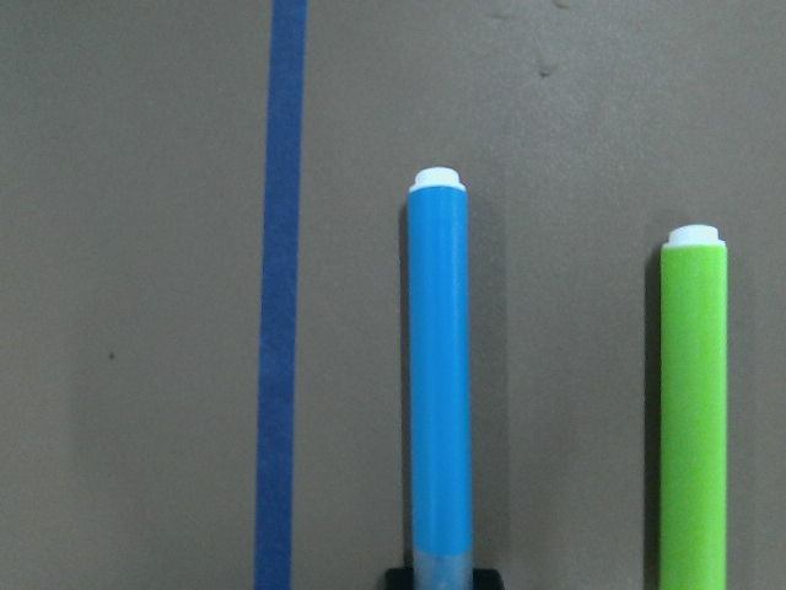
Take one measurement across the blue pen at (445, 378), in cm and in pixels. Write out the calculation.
Real size: about 1.6 cm
Edges: (410, 379), (470, 378)
Size in pixels = sqrt((470 - 410)^2 + (379 - 378)^2) = 60 px
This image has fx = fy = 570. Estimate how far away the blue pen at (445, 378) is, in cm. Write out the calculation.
Depth = focal length * real size / size in pixels = 570 * 1.6 / 60 = 15.2 cm
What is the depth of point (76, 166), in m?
0.164
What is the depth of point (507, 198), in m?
0.161
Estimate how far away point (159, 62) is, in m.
0.166
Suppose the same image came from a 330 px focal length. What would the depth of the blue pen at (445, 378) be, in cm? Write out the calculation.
Depth = focal length * real size / size in pixels = 330 * 1.6 / 60 = 8.8 cm
